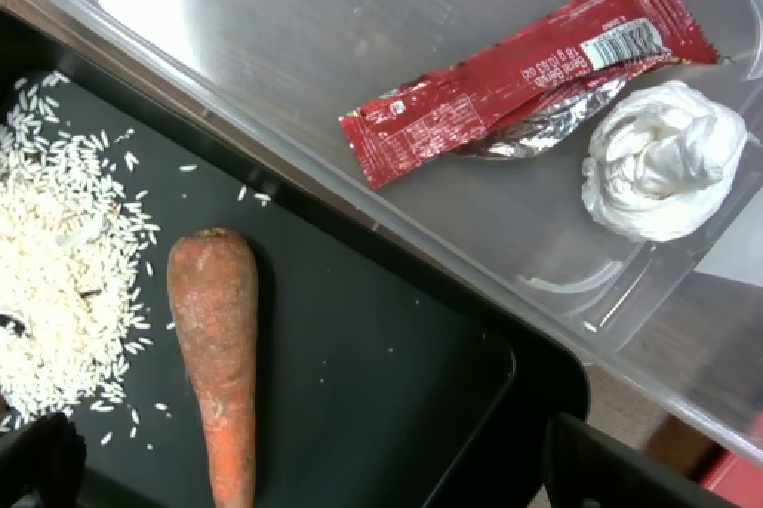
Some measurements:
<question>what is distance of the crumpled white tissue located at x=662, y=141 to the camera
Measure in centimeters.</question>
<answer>16.0 centimeters</answer>
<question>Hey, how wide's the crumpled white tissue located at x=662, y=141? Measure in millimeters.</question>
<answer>48 millimeters</answer>
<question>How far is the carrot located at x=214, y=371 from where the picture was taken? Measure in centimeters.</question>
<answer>18.4 centimeters</answer>
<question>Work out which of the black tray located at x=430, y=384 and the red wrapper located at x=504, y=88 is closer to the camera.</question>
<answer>the red wrapper</answer>
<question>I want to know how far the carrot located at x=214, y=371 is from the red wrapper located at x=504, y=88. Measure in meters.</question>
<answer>0.151 meters</answer>
